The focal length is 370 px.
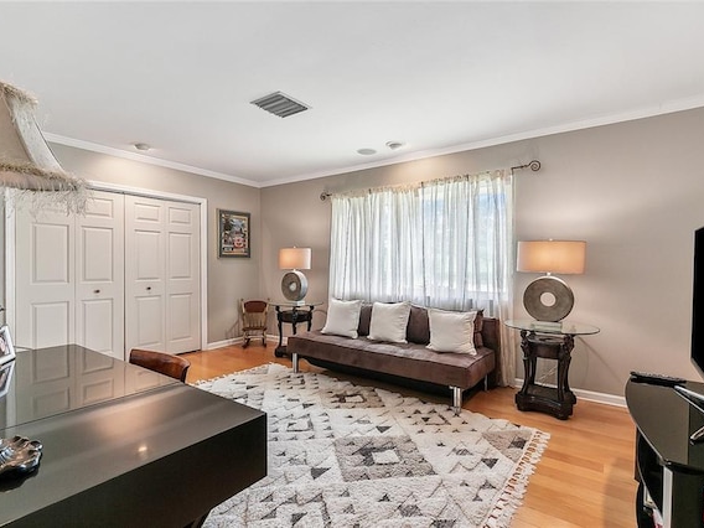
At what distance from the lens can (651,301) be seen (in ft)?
9.62

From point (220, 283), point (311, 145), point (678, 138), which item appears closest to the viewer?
point (678, 138)

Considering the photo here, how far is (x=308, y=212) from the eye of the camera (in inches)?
208

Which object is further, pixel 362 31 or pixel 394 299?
pixel 394 299

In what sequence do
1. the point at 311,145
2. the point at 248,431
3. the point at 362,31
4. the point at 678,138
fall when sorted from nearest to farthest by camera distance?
the point at 248,431
the point at 362,31
the point at 678,138
the point at 311,145

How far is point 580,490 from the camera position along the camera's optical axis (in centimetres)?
196

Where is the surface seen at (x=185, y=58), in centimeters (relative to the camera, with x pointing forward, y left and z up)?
(232, 104, 128)

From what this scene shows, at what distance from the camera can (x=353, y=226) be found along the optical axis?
4.68 metres

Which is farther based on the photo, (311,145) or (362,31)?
(311,145)

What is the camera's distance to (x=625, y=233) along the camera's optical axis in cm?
304

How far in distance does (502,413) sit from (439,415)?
0.55 meters

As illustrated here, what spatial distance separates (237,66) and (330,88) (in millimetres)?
649

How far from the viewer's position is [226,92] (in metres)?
2.76

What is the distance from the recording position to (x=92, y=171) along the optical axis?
4.06 meters

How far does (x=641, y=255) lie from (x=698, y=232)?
1598 mm

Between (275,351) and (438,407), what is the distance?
249 centimetres

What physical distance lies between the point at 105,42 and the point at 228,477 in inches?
96.5

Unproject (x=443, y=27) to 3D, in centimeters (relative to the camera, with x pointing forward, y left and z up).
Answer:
(198, -50, 129)

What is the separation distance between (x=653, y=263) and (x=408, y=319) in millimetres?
2171

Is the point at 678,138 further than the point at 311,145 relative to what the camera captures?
No

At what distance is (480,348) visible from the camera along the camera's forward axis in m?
3.46

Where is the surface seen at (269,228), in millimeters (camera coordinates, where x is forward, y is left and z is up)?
(5768, 1284, 552)

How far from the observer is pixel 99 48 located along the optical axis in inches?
88.1
